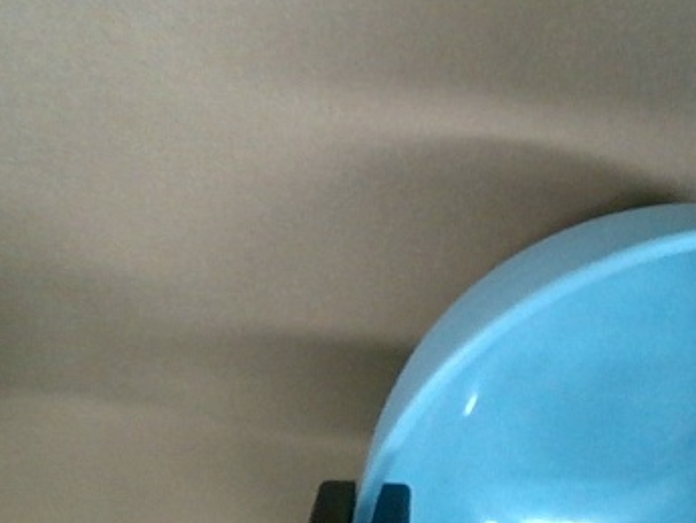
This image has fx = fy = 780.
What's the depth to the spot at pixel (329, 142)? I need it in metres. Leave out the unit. 0.18
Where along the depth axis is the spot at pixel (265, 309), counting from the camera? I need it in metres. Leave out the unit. 0.21
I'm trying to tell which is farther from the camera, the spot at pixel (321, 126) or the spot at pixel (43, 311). spot at pixel (43, 311)
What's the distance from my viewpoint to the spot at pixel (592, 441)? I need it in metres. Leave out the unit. 0.20
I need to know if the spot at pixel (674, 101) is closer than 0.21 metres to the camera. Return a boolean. True
